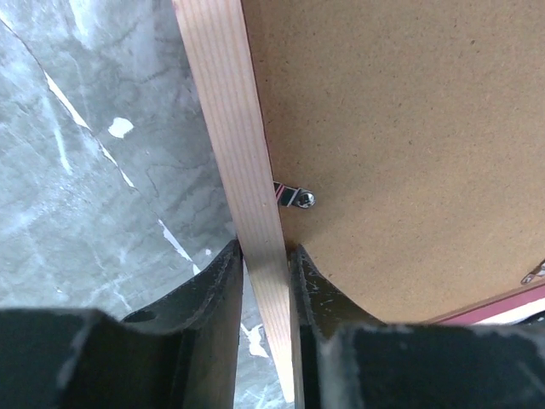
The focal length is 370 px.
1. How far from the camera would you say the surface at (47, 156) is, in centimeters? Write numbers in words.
Eleven centimetres.
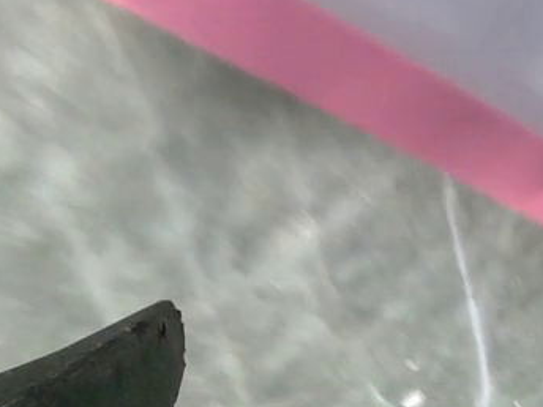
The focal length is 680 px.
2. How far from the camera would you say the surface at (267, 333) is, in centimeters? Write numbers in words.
Twenty-one centimetres.
